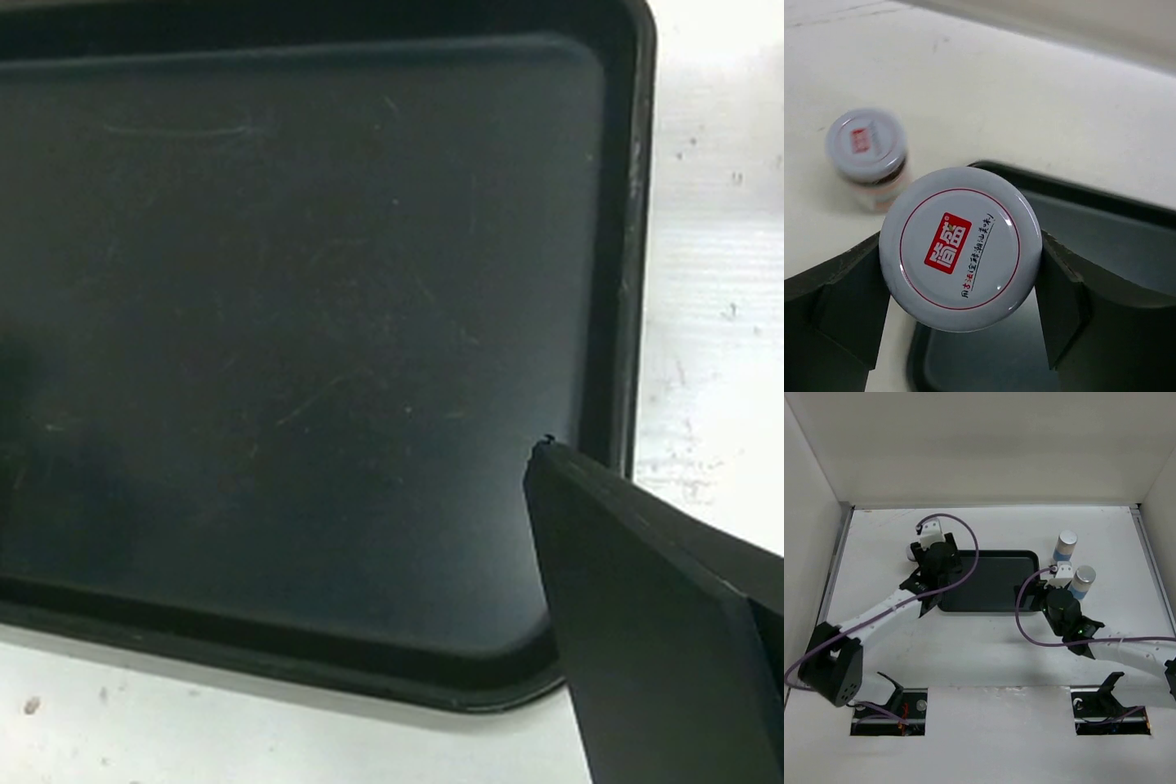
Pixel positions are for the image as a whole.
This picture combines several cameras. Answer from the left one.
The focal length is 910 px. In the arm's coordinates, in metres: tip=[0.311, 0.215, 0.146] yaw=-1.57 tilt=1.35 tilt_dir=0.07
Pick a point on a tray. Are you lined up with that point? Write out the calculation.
Tray: at (246, 253)
Where the gripper would land if lowered straight down: (416, 610)
Offset right in the image ≈ -0.051 m
Offset up in the image ≈ 0.125 m
Image right, in the arm's axes = (cos(yaw), sin(yaw)) = (cos(-1.57), sin(-1.57)) = (0.001, -1.000)
Image up, in the arm's axes = (-sin(yaw), cos(yaw)) = (1.000, 0.001)
Move = offset right × image right + offset up × image up = -0.051 × (0.001, -1.000) + 0.125 × (1.000, 0.001) = (0.125, 0.051) m
Target = tip + move = (0.311, 0.215) + (0.125, 0.051) = (0.436, 0.266) m
Distance to move = √(0.125² + 0.051²) = 0.135 m
Lined up (within 0.02 m)? 0.135 ≥ 0.02, so no
